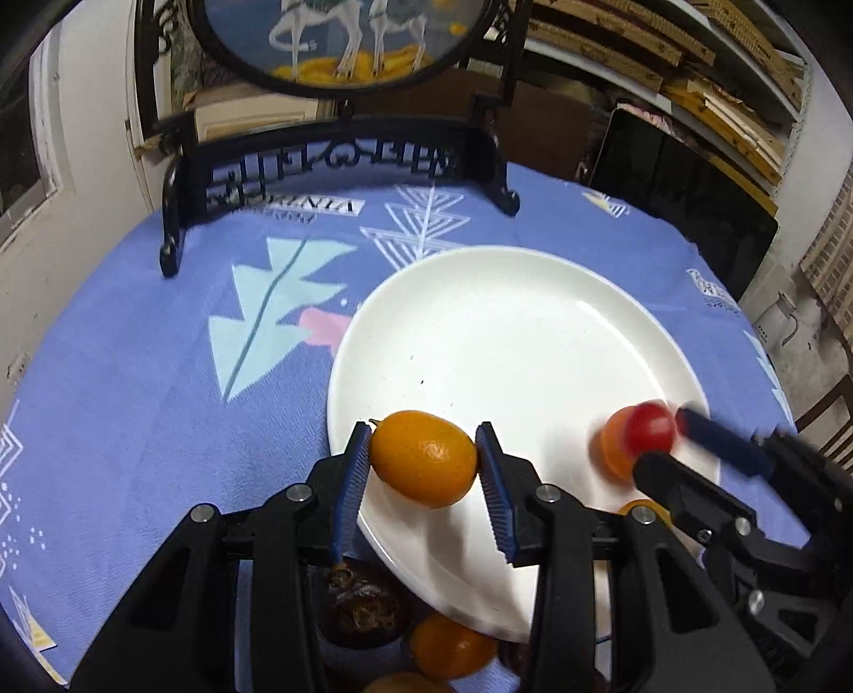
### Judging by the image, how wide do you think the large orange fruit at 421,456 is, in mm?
38 mm.

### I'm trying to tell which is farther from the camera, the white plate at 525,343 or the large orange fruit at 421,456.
The white plate.

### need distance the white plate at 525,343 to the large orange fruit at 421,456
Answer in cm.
14.0 cm.

